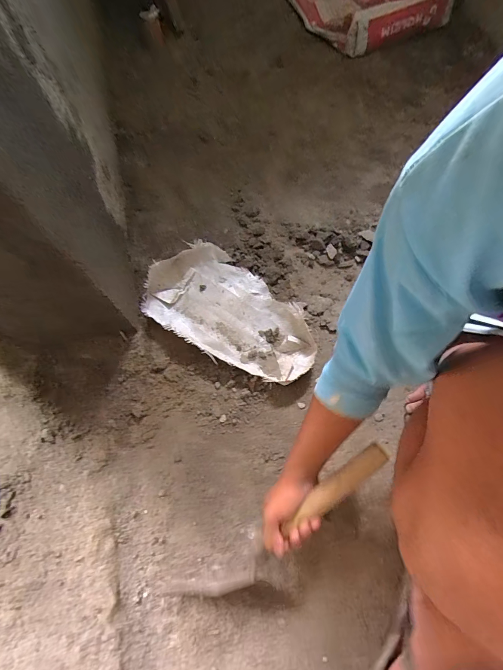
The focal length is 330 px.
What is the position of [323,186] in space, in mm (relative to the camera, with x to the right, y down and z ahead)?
(203, -418, 918)

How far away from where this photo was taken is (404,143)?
102.0 cm

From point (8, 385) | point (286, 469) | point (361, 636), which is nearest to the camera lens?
point (286, 469)

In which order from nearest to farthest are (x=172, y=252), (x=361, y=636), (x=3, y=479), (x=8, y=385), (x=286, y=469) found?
1. (x=286, y=469)
2. (x=361, y=636)
3. (x=3, y=479)
4. (x=8, y=385)
5. (x=172, y=252)

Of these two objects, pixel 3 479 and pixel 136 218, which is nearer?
pixel 3 479

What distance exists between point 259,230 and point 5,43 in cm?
55.3

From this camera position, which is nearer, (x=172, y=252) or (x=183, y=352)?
(x=183, y=352)

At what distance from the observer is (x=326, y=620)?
55.1 cm

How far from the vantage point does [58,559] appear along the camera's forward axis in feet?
1.87

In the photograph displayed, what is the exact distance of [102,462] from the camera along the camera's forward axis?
2.071ft

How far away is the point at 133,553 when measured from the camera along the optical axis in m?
0.58

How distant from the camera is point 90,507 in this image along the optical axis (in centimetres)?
60.0

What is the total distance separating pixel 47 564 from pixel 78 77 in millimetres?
1156

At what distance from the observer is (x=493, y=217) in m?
0.18

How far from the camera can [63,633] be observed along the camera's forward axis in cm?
53.4

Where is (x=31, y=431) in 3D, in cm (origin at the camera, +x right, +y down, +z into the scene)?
(-43.7, 19.2, 64.8)

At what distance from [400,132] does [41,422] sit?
4.116ft

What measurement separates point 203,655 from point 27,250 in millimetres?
682

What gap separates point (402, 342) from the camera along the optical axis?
0.972 ft

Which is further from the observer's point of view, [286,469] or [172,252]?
[172,252]

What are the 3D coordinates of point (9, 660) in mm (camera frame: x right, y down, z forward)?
(-389, 523, 524)

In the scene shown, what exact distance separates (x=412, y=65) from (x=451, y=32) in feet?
0.64

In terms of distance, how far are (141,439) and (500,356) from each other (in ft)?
1.99
